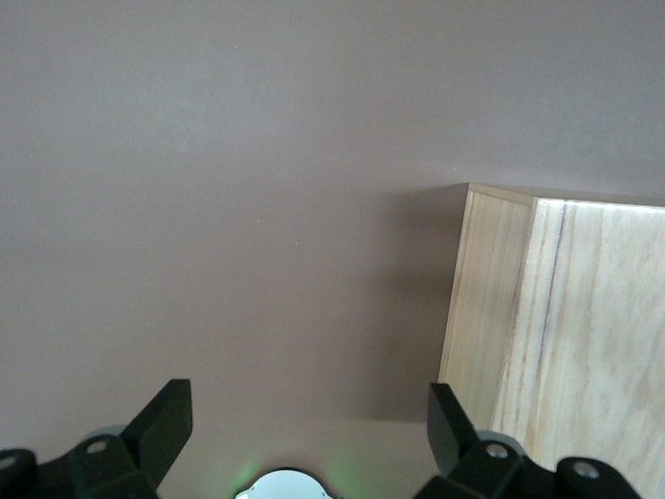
**Question:** How far should the end effector advance along its axis to be level with the box @ [561, 323]? Report lengths in centimetres. Return JSON.
**Answer:** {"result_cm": 25.5}

**Question:** The box @ [561, 323], relative to the gripper: left side or right side? Return JSON.
**Answer:** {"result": "right"}

